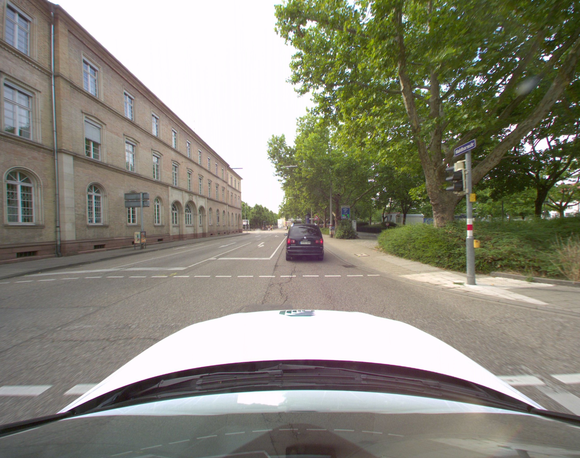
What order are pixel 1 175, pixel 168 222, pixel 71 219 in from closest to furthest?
pixel 1 175 < pixel 71 219 < pixel 168 222

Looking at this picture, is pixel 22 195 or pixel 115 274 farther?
pixel 22 195

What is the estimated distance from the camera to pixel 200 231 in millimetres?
30960

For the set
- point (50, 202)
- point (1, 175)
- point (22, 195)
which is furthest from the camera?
point (50, 202)

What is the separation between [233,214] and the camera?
47601 millimetres

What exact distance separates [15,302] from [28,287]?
1834 mm

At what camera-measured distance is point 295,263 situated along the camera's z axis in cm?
962

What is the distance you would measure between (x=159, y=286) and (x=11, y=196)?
11563mm

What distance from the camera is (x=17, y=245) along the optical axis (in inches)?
409

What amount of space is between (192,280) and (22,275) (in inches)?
293

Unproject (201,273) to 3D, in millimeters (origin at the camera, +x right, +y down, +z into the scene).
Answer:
(-3222, 1566, 7563)

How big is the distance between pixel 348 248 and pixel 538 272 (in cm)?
927

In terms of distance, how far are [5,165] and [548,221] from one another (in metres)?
23.5

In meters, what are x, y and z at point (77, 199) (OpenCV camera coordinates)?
(-13.03, -1.67, 13.06)

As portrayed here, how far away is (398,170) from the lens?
899 cm

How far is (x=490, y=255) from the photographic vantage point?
6.27 m

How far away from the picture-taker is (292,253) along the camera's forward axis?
918cm

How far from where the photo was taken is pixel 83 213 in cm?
1339

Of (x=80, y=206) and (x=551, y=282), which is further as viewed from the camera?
(x=80, y=206)

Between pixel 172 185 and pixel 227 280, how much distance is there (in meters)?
21.0

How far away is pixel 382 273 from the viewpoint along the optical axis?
719cm

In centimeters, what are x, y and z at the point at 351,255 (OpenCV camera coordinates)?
(300, 145, 1133)

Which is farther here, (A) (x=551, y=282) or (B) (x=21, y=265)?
(B) (x=21, y=265)
